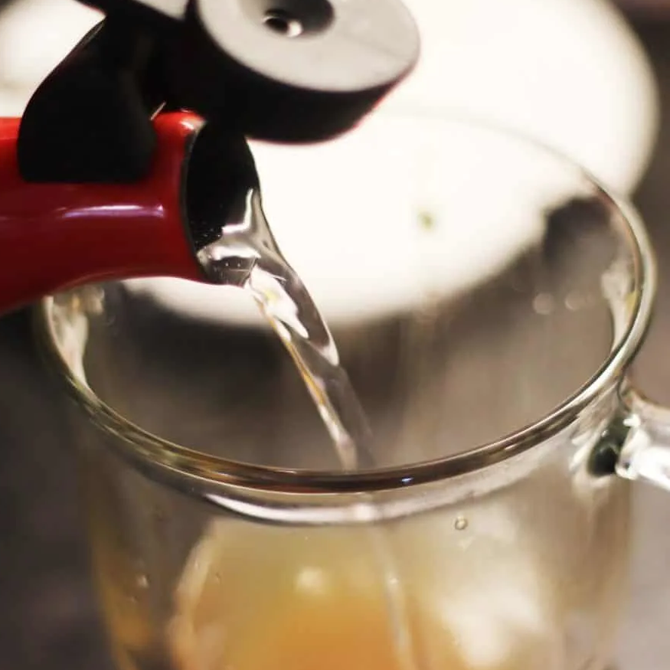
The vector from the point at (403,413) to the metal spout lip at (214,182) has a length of 113 millimeters.
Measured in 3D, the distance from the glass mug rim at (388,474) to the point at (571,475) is 38 millimeters.
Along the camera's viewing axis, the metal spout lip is 241 millimeters out.
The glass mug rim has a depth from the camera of 244 millimeters.
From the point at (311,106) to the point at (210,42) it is 14 millimeters.
